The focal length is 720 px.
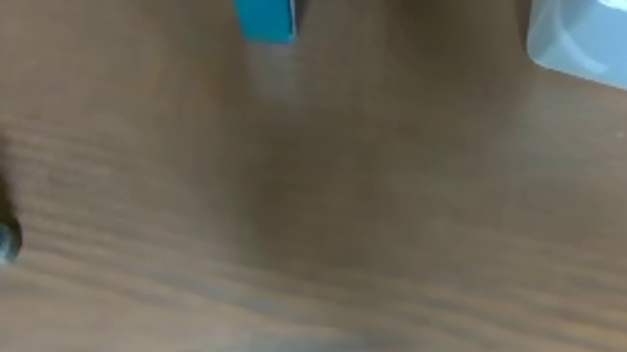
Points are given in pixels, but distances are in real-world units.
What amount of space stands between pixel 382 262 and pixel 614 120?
0.120 metres

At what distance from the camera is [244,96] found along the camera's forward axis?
30.5 centimetres

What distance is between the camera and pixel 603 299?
288 mm

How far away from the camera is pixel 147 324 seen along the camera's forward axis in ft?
0.946

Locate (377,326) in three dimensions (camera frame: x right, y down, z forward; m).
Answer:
(0.026, 0.061, 0.287)

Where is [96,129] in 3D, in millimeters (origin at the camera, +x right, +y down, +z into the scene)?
(-85, -18, 303)

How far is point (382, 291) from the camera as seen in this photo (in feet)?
0.951

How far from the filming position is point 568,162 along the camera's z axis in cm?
30.0

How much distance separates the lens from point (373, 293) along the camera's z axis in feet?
0.951

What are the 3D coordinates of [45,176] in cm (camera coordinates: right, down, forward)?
(-10.3, 0.1, 29.9)

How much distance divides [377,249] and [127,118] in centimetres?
11.3

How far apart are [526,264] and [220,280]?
0.125 meters

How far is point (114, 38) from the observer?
0.310 metres

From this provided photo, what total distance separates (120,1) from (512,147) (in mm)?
173

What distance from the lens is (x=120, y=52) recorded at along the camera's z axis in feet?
1.013

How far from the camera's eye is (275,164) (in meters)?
0.300

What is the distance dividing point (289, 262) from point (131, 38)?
4.38 inches

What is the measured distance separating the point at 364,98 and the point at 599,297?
0.130m

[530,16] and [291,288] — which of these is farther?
[530,16]
